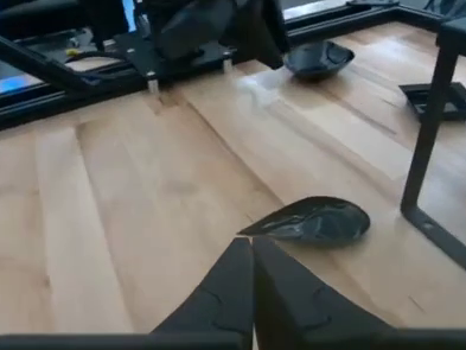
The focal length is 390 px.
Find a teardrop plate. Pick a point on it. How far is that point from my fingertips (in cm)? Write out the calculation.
Where the fingertips would meet: pixel (252, 252), depth ≈ 10.9 cm
Teardrop plate: pixel (313, 223), depth ≈ 27.3 cm
Ahead = object depth − fingertip depth = 27.3 − 10.9 = 16.4 cm
Right of the fingertips ≈ 6.0 cm
Down from the fingertips ≈ 0.8 cm
Straight-line distance = √(ahead² + right² + down²) = √(16.4² + 6.0² + 0.8²) = 17.5 cm
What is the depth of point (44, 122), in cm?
46.8
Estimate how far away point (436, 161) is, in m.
0.330
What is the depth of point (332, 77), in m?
0.476
